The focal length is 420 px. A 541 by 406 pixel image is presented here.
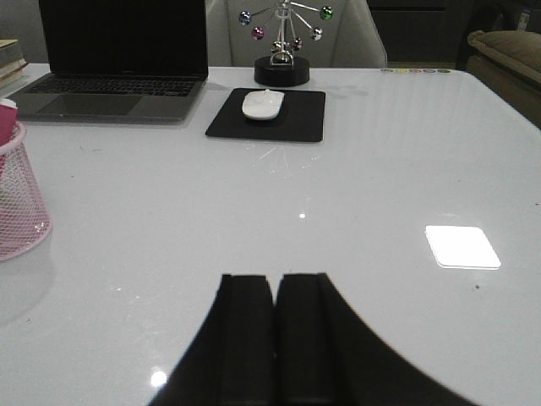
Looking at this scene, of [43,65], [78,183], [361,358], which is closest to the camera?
[361,358]

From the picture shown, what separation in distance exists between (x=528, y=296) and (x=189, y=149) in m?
0.401

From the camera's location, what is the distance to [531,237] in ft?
1.283

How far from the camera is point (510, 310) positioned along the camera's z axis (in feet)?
1.040

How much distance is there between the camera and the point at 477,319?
31.0 centimetres

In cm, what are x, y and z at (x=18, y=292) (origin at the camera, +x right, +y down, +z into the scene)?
(-19.8, 7.9, 33.4)

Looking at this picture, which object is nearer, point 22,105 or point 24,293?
point 24,293

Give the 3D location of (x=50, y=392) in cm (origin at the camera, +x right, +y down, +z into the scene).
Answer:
(-13.6, 12.4, 26.2)

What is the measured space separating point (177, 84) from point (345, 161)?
0.373 meters

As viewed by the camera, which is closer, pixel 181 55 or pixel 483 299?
pixel 483 299

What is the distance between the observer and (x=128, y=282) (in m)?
0.342

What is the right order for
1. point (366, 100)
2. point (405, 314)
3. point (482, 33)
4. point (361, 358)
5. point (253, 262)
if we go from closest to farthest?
point (361, 358)
point (405, 314)
point (253, 262)
point (366, 100)
point (482, 33)

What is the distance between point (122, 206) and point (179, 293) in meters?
0.145

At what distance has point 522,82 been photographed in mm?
1259

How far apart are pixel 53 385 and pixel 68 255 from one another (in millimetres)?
131

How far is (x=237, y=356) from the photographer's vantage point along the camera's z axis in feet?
0.277

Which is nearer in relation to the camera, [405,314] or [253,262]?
[405,314]

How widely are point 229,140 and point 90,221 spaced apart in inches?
8.74

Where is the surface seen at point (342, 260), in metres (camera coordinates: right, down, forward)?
(0.065, 0.058, 0.364)

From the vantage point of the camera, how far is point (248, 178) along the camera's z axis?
48.3 cm

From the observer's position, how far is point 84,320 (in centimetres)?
31.0

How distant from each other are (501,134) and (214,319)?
0.606m

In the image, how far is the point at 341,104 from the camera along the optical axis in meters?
0.687
